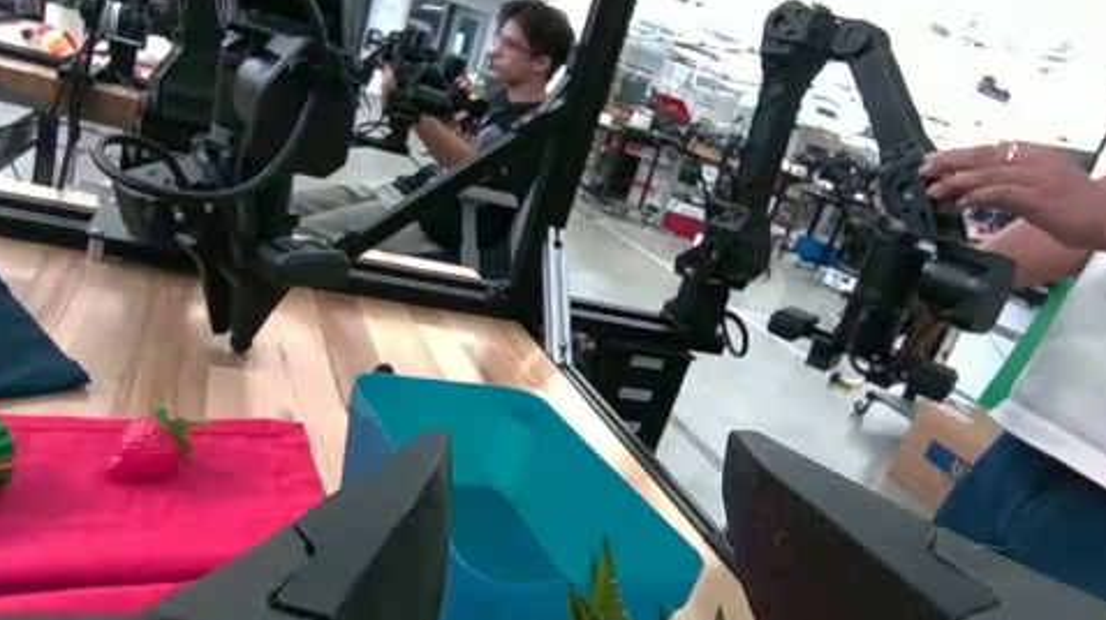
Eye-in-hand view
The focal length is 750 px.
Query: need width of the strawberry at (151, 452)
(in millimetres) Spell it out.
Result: Thirty-five millimetres
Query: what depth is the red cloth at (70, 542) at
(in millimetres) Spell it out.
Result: Three hundred twenty-seven millimetres
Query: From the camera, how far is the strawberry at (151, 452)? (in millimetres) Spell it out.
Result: Three hundred eighty-eight millimetres
